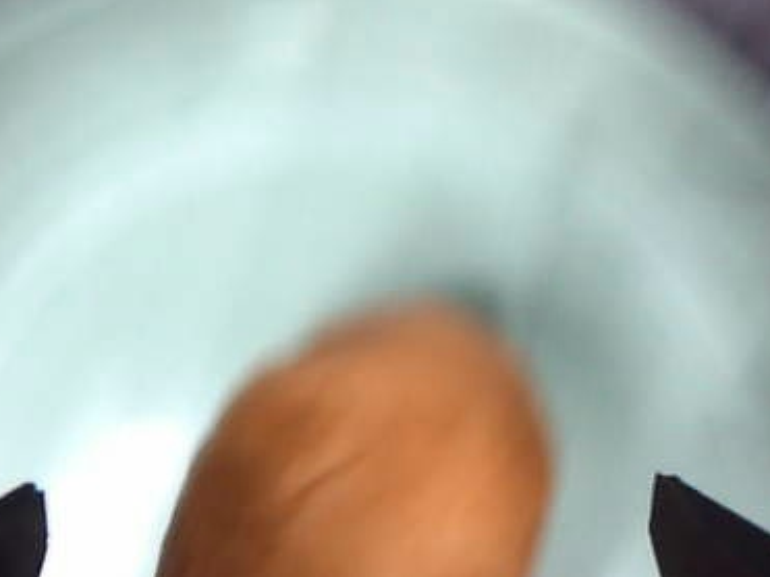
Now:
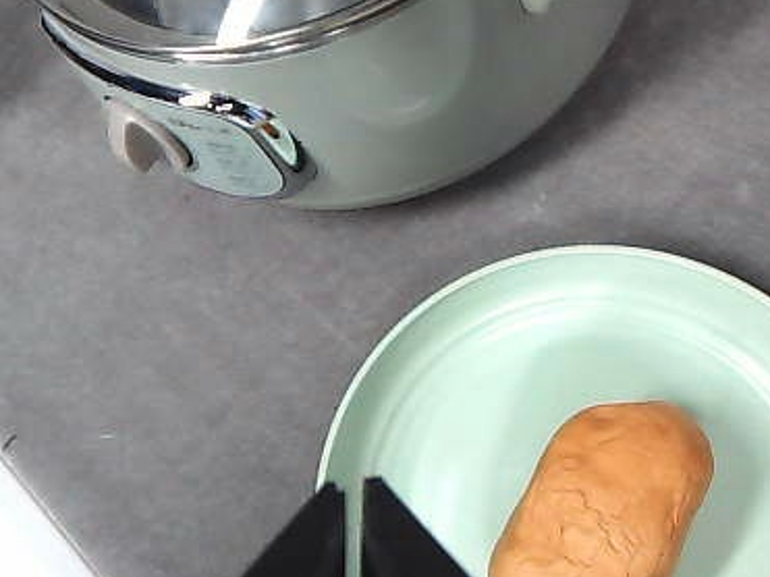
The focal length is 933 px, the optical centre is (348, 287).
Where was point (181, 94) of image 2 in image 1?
out of view
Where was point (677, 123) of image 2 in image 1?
out of view
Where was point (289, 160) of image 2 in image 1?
out of view
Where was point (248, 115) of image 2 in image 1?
out of view
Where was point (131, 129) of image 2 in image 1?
out of view
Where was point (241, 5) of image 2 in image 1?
out of view
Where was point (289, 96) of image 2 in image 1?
out of view
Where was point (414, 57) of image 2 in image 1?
out of view
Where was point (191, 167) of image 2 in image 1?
out of view
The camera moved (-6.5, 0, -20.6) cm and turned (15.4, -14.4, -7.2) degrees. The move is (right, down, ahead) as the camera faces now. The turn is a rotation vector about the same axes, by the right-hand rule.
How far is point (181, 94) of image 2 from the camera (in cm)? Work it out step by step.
Same point in image 1: out of view, so can't triangulate
Estimated depth ≈ 33.3 cm
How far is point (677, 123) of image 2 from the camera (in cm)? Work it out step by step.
Same point in image 1: out of view, so can't triangulate
Estimated depth ≈ 39.4 cm
